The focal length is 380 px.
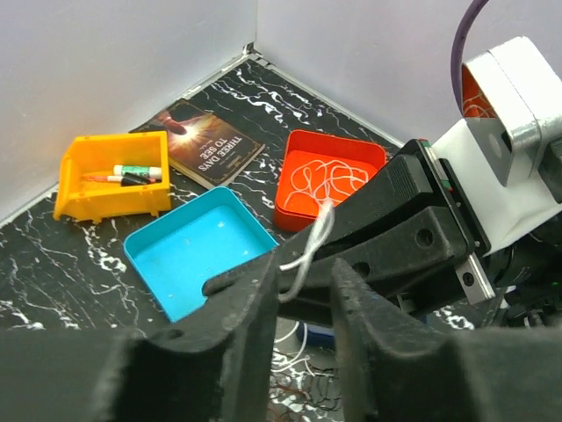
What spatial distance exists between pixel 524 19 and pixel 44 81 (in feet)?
2.37

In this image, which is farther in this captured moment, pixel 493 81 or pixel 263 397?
pixel 493 81

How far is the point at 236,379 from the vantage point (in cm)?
6.7

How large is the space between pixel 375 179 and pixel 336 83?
73.4 cm

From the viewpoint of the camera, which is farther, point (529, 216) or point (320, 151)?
point (320, 151)

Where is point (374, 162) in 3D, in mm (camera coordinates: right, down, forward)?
(184, -95, 734)

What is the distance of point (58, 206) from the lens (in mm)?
608

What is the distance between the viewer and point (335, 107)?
0.83m

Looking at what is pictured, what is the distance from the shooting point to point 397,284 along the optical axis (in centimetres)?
16.7

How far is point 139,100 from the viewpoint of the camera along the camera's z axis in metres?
0.74

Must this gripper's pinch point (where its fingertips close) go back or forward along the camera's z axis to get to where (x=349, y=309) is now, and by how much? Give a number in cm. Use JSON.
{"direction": "back", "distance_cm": 6.0}

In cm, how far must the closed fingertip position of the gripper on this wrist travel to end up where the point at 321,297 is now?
5.1

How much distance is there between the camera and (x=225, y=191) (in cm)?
63.1

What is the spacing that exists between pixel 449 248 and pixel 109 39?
0.66 meters

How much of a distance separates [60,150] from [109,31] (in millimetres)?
214

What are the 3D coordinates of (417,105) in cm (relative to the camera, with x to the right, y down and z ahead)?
(27.7, -21.4, 75.1)

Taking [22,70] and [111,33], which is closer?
[22,70]

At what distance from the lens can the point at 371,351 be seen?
5.7 cm

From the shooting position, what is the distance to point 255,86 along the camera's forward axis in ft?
2.79

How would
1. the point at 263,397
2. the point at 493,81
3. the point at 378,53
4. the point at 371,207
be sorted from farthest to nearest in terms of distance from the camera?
the point at 378,53 > the point at 371,207 > the point at 493,81 > the point at 263,397

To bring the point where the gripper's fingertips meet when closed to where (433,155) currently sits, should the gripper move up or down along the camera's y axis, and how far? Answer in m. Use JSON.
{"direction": "up", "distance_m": 0.045}

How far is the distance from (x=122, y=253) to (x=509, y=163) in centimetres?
58.7

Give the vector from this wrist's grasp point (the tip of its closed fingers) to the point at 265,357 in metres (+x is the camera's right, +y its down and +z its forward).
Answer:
(-0.013, 0.022, -0.042)

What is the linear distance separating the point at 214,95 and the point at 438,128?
0.47 m

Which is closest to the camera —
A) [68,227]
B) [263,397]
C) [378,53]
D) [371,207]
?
[263,397]

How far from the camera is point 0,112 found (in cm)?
55.9

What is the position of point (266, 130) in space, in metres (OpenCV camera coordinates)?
(-0.028, -0.164, 0.780)
